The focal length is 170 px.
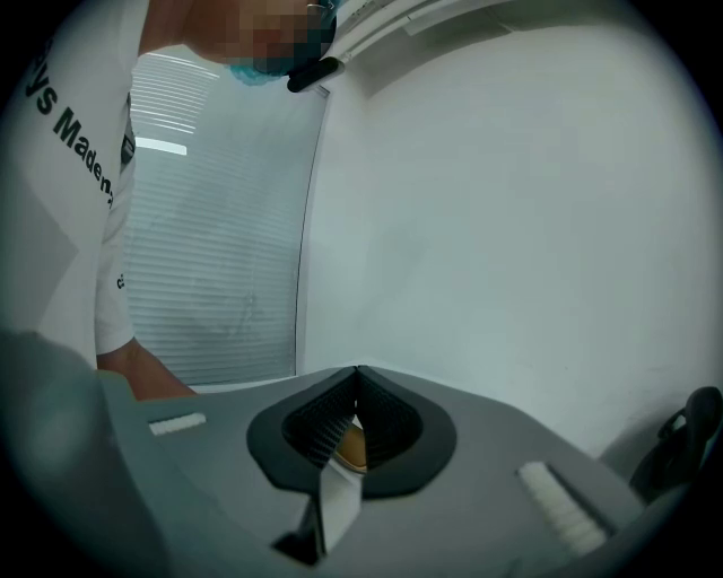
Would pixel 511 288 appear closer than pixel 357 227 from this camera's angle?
Yes

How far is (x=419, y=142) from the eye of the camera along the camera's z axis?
1.892 ft

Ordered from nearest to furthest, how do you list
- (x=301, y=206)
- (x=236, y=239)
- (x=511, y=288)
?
(x=511, y=288) → (x=236, y=239) → (x=301, y=206)

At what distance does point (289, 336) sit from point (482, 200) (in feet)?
2.598

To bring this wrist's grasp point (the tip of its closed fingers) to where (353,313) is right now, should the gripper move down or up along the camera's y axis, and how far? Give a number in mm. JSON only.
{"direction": "down", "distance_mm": 56}

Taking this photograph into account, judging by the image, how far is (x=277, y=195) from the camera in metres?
0.558

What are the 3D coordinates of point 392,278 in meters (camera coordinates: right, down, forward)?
(0.114, -0.031, 0.623)

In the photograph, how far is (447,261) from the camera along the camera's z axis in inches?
19.58

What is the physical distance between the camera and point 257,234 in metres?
0.524

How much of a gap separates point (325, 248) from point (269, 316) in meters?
0.322

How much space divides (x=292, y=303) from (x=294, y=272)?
11.2 centimetres

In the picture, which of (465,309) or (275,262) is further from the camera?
(275,262)

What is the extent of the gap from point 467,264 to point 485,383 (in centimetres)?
35.4

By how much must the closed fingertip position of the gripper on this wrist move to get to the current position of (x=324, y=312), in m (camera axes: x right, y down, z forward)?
(-0.130, 0.042, 0.516)

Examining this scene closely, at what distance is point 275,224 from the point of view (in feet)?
1.835

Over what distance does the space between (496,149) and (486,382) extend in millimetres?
741

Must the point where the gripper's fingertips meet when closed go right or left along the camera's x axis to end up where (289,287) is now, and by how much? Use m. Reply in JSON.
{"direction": "left", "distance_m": 0.253}

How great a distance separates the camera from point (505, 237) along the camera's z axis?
0.390 meters

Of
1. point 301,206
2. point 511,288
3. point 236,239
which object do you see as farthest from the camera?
point 301,206

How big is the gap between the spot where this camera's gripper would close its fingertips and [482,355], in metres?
0.483

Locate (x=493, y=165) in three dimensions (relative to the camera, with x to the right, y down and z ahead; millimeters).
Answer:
(427, -394, 402)

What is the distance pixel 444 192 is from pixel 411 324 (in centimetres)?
47.1

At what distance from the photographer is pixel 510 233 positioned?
15.00 inches

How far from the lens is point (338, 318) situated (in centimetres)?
64.9

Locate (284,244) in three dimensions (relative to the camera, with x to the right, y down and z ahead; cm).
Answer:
(-28.2, -15.3, 57.9)

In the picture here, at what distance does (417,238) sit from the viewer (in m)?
0.569

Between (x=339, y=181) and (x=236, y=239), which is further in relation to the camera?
(x=339, y=181)
